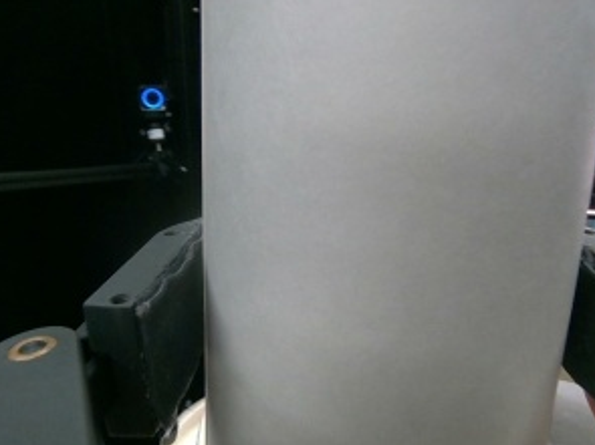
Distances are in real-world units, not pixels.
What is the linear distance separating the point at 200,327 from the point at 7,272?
1181mm

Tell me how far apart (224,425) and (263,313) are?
0.99 inches

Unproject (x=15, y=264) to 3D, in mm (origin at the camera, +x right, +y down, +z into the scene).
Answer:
(-658, 99, 1085)

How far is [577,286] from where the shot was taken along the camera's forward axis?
76 mm

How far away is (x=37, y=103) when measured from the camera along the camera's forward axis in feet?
3.553

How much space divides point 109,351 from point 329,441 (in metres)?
0.036

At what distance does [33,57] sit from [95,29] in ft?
0.630

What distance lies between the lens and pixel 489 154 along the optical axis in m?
0.053

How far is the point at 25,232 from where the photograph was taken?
3.580ft

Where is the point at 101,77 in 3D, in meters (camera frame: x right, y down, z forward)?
(-0.520, -0.389, 1.218)

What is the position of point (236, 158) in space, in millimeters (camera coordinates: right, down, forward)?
(-9, -9, 64)

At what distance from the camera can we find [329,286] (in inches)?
2.33

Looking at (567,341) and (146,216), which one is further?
(146,216)

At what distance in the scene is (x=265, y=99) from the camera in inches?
2.32

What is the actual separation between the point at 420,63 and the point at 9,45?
1.231m

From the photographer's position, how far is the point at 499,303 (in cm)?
5.9

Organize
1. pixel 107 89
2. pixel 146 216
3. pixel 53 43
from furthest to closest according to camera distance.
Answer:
pixel 146 216 > pixel 107 89 > pixel 53 43

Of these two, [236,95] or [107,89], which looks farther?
[107,89]

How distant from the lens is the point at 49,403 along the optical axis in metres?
0.056

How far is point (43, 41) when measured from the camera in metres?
1.083

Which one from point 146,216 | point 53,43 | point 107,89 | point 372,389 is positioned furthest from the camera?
point 146,216

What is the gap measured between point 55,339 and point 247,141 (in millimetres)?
43

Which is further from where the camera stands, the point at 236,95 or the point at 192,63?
the point at 192,63
